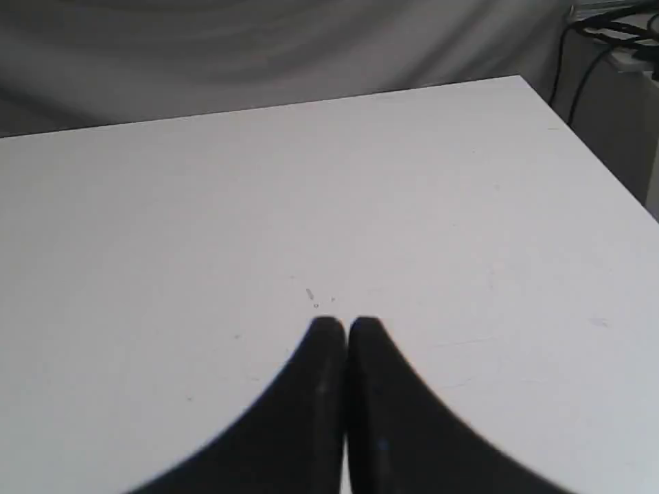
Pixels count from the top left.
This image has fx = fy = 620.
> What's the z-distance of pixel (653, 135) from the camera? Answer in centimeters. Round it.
66
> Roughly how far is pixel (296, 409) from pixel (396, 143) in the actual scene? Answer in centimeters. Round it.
41
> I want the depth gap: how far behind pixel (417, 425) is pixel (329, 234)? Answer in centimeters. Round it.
31
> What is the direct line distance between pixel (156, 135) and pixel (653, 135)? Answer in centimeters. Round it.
52
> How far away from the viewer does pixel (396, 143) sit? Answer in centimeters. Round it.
48
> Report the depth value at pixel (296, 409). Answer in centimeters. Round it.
8
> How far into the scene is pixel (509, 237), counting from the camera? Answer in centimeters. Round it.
37
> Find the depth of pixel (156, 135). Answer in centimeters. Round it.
53
